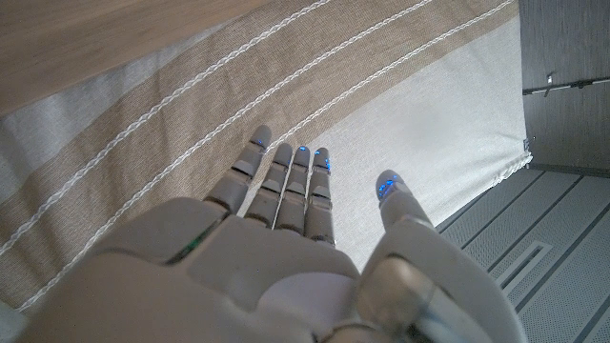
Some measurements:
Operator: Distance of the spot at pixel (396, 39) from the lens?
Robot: Somewhere near 605 mm.
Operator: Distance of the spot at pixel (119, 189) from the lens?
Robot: Somewhere near 468 mm.
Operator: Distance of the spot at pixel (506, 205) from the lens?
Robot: Somewhere near 1536 mm.
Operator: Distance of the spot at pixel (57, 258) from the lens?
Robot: Somewhere near 446 mm.
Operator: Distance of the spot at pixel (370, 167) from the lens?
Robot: Somewhere near 653 mm.
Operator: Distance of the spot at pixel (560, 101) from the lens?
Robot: Somewhere near 1397 mm.
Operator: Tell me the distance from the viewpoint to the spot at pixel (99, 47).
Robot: It's about 338 mm away.
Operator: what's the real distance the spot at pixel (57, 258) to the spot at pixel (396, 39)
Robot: I'd say 944 mm.
